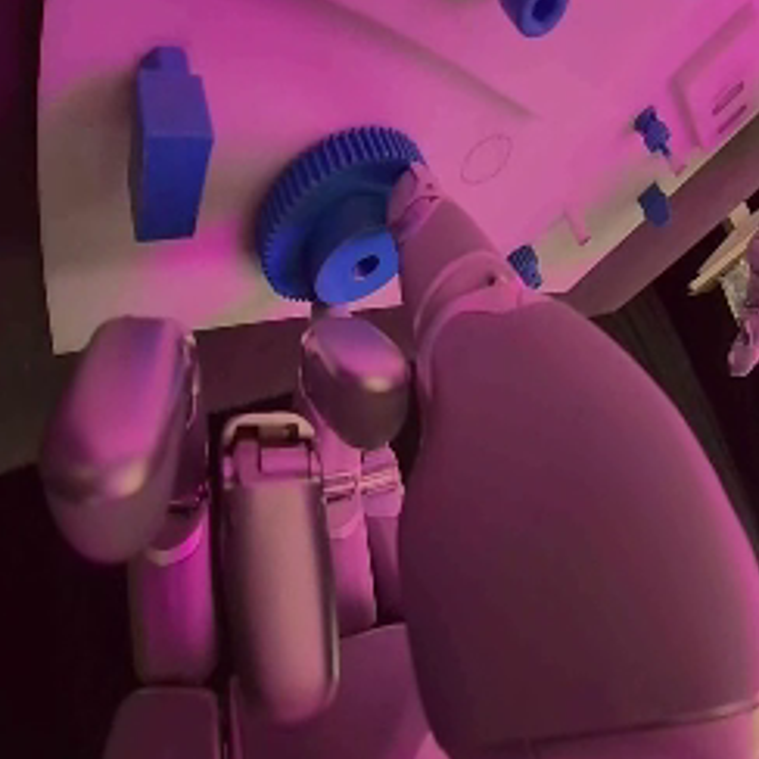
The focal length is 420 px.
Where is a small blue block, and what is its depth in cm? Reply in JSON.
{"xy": [169, 138], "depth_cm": 5.6}
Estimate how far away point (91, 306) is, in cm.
10.5
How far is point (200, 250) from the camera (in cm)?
11.7
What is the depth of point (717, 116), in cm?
20.7
